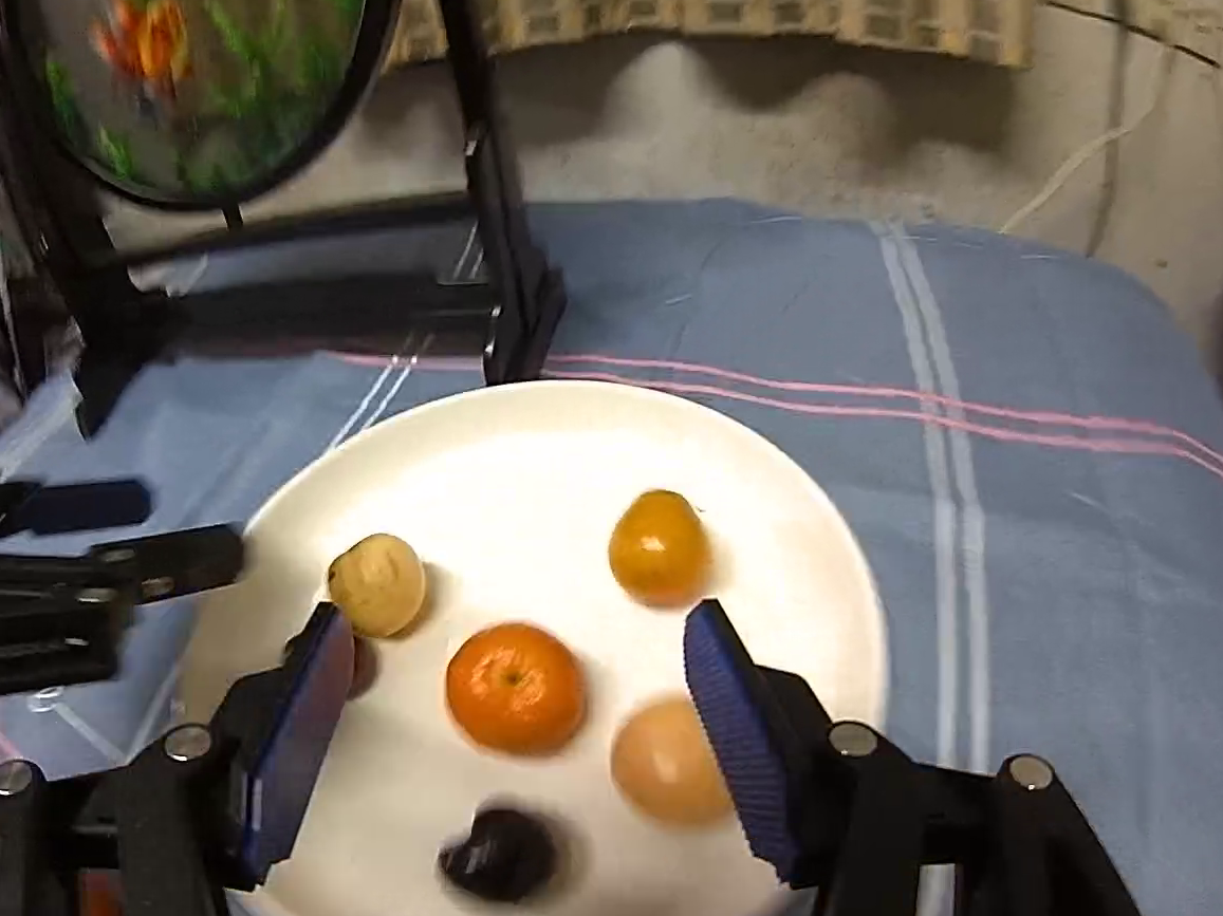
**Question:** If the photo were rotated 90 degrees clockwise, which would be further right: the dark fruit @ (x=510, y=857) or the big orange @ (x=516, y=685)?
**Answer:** the big orange

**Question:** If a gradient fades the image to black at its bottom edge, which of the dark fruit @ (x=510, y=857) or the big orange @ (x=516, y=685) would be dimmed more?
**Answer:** the dark fruit

